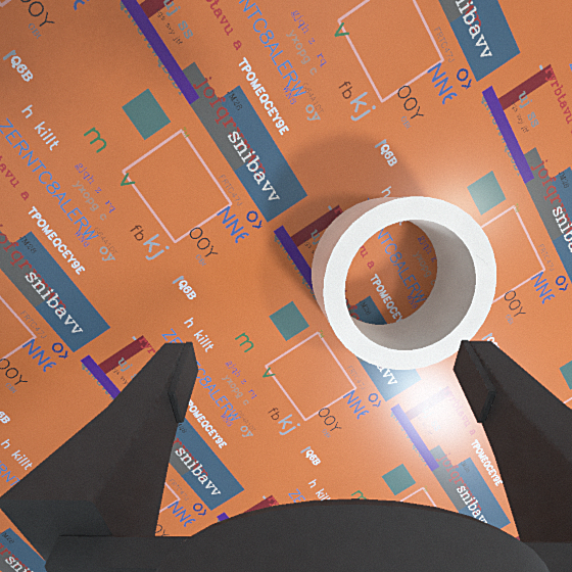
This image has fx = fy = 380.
The distance between the lens and the point at column 351, row 307 is 26.6 centimeters.
Between the point at column 484, row 296 and the point at column 66, row 404, the one closer to the camera is the point at column 484, row 296.
Between the point at column 31, row 162 and the point at column 410, row 495, the more distant from the lens is the point at column 410, row 495.
The camera sees the point at column 36, row 6 at a depth of 21.4 centimeters.
Measured in 3D, the distance from the point at column 484, row 296 to the point at column 186, row 56 is 22.4 centimeters.
The point at column 66, row 404 and the point at column 36, row 6 are 24.6 centimeters apart.
